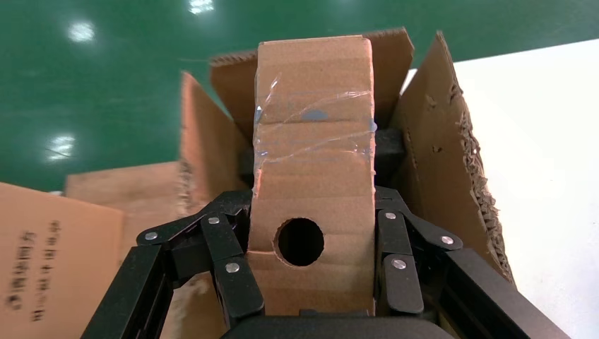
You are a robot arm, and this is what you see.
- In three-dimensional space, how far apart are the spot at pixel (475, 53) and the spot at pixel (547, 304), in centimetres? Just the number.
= 41.0
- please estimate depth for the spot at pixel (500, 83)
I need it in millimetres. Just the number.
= 496
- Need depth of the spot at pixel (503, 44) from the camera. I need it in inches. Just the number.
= 20.3
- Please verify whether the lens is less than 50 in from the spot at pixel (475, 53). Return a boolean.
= true
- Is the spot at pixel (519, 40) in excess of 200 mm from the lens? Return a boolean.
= true
